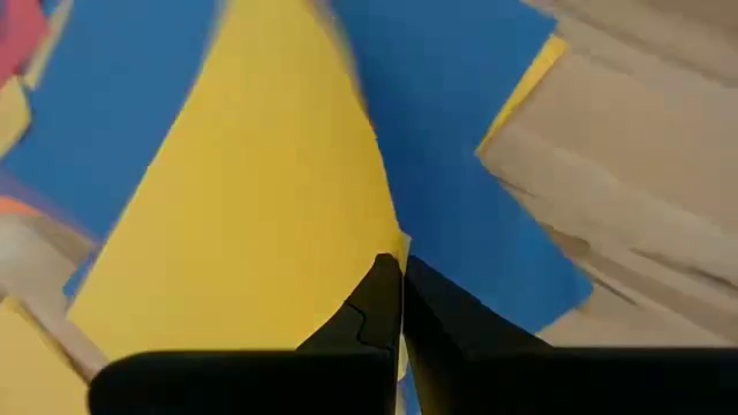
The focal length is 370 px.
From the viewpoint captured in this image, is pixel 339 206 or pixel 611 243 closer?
pixel 611 243

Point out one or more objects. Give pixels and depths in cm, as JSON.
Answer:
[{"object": "wooden table", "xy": [646, 151], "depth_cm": 17.7}]

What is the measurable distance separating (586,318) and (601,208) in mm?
57

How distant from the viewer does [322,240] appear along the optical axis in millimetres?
230

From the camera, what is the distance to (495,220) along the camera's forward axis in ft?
0.655

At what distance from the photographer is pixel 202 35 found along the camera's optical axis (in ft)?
0.795

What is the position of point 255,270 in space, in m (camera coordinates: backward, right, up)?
(-0.245, -0.073, -0.040)

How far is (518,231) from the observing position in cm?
19.7

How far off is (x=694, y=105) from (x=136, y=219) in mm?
337

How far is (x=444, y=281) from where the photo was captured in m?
0.086

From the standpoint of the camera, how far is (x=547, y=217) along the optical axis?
19.2cm

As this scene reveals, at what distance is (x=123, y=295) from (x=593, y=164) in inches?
12.63

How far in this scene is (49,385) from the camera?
0.304 meters

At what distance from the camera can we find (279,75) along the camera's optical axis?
9.00 inches

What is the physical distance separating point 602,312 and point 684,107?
10.4 cm

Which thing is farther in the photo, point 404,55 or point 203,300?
point 203,300

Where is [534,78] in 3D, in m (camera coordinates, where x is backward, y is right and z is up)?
(-0.190, 0.085, 0.066)
